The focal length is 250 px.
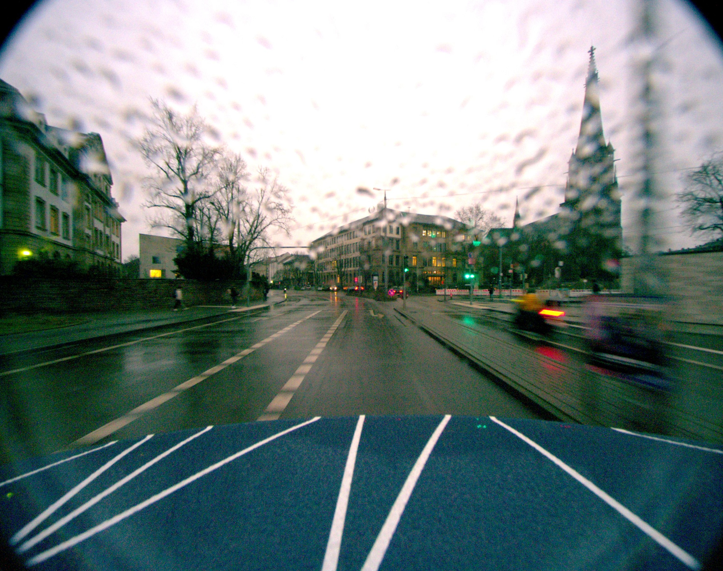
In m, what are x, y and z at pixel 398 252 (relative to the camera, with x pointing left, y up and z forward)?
(-9.90, 10.21, 71.50)

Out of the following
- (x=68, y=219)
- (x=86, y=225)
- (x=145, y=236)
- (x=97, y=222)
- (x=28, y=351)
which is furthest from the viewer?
(x=145, y=236)

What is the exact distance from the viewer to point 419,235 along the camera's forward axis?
7259 centimetres

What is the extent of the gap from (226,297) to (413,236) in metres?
55.9

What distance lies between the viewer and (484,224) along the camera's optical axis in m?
56.2

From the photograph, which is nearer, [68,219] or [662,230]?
[662,230]

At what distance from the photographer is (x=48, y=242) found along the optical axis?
24.7 meters

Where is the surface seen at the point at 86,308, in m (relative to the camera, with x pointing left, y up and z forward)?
(17.60, -1.30, 16.14)

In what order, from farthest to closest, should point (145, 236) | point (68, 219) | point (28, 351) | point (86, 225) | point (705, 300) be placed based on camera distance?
point (145, 236) > point (86, 225) > point (68, 219) > point (705, 300) > point (28, 351)

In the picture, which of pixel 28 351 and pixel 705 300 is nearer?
pixel 28 351

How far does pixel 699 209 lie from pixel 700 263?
139ft

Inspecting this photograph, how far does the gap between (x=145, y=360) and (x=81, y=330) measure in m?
6.88

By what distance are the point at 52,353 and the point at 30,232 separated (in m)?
25.4

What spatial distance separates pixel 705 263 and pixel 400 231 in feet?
210

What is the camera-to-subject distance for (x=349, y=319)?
42.4ft

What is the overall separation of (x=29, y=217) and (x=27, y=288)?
549 inches

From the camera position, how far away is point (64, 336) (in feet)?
29.4

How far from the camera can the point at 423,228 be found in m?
73.0

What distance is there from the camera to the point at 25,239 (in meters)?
21.6

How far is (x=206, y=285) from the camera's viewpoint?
76.3 feet

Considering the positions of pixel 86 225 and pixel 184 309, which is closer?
pixel 184 309

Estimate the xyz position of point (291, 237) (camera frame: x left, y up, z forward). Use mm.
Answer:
(7933, 5615, 28148)

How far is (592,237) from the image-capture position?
2797 inches
